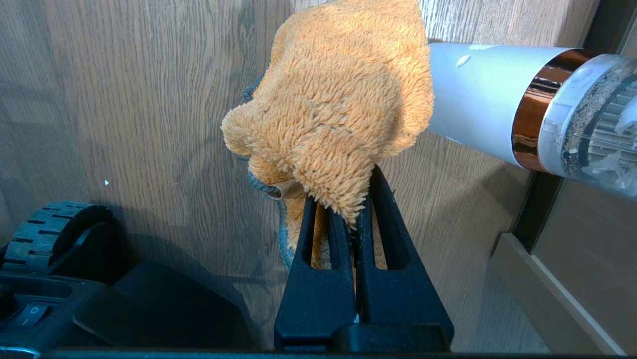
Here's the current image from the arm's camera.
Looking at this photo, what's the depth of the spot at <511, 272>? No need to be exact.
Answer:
roughly 43 cm
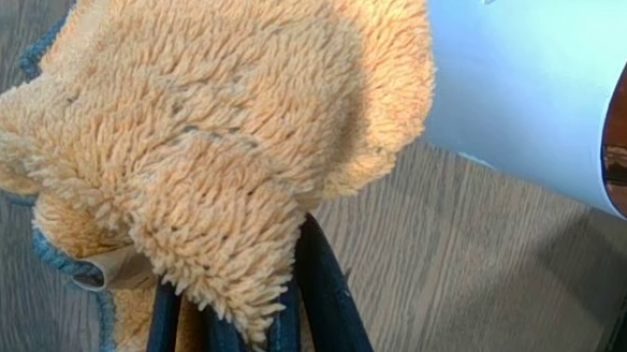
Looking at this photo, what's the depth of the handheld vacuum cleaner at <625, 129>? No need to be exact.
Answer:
roughly 19 cm
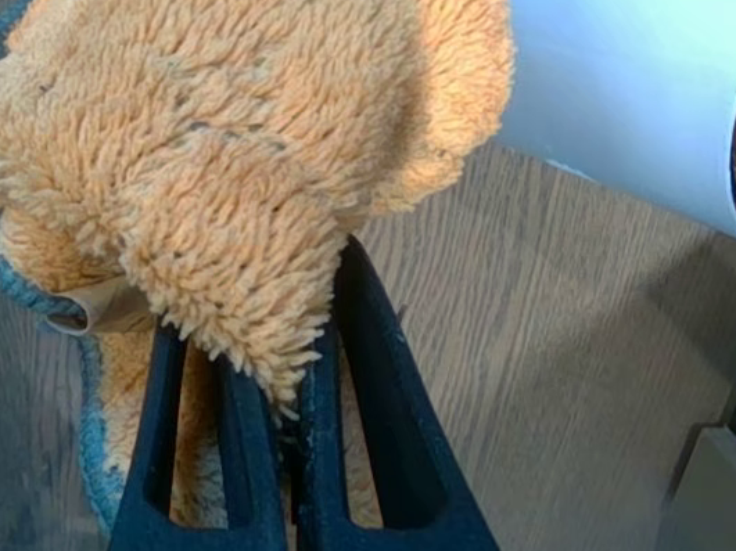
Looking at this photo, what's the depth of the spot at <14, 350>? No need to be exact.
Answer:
roughly 42 cm
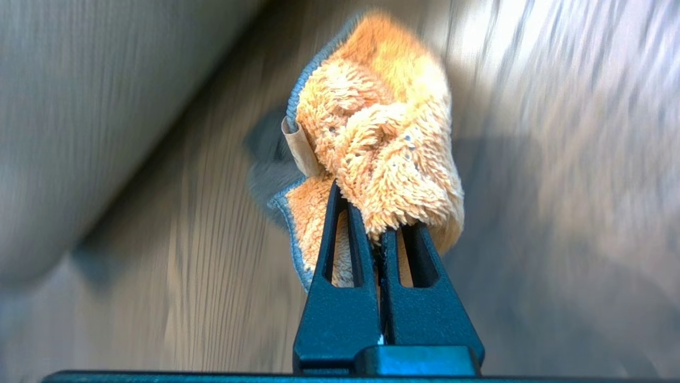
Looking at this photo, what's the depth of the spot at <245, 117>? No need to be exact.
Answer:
roughly 23 cm
